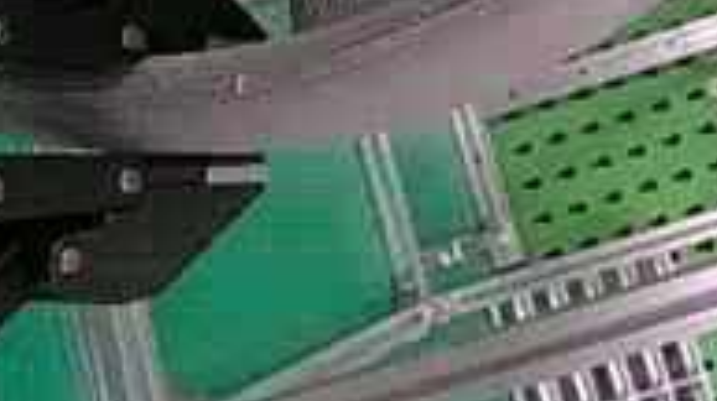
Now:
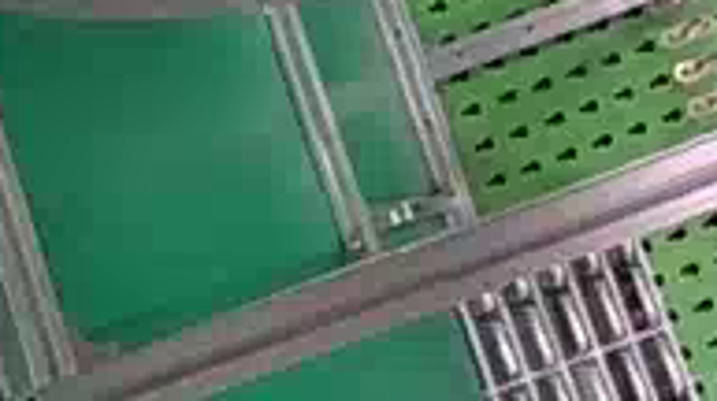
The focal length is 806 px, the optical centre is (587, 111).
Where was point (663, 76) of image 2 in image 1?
[710, 124]
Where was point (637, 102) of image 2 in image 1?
[683, 148]
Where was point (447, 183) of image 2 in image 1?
[494, 220]
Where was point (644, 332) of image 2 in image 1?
[680, 381]
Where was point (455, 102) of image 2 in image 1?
[506, 141]
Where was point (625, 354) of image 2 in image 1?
out of view
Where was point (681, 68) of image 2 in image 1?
out of view
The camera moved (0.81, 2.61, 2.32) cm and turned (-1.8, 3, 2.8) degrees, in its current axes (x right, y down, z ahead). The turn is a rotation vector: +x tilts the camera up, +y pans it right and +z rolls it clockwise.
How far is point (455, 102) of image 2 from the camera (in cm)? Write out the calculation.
In image 1: (506, 141)
Lens distortion: small
Corrected for the turn = (506, 141) rotated by (1.8, -3, -2.8) degrees = (464, 121)
Shift in y = 121 − 102 = 19 px
Pixels from centre = 121 − 111 = 10 px
Depth = (focal length × move down − pixels from centre × move ahead) ÷ shift = (806 × 2.61 − 10 × 2.32) ÷ 19 = (2103.66 − 23.2) ÷ 19 = 2080.46 ÷ 19 = 109.5 cm
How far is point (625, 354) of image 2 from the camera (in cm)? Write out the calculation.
In image 1: out of view, so can't triangulate
Estimated depth ≈ 90.2 cm
